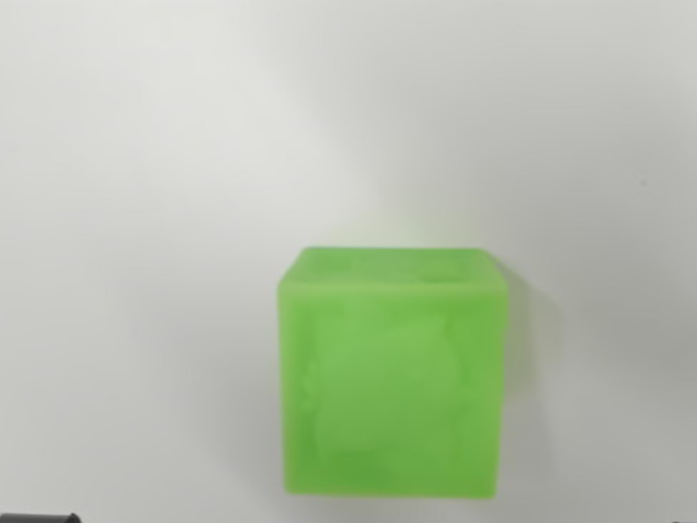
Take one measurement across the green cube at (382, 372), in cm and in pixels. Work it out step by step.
Real size ≈ 5.3 cm
Endpoints: (282, 372), (502, 372)
Apparent size = 502 - 282 = 220 px
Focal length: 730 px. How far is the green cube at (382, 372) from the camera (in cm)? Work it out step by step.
Depth = focal length × real size / apparent size = 730 × 5.3 / 220 = 17.6 cm
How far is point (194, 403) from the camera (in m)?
0.23
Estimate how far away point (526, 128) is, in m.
0.21
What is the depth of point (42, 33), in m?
0.20
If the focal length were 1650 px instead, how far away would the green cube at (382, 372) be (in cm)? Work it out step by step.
Depth = focal length × real size / apparent size = 1650 × 5.3 / 220 = 39.8 cm
